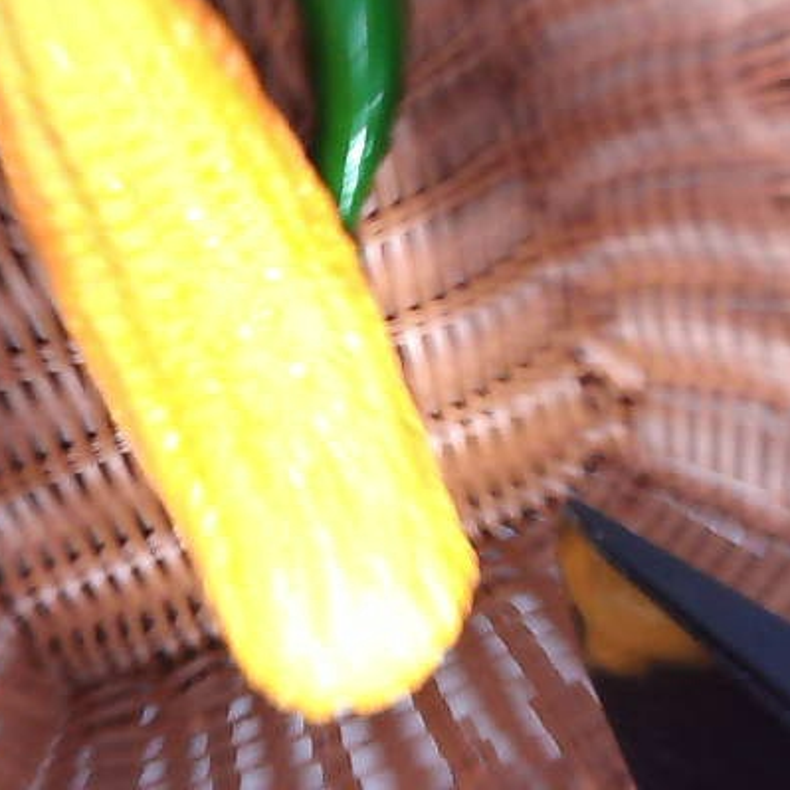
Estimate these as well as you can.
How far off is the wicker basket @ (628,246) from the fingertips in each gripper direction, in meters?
right: 0.063; up: 0.026; forward: 0.052

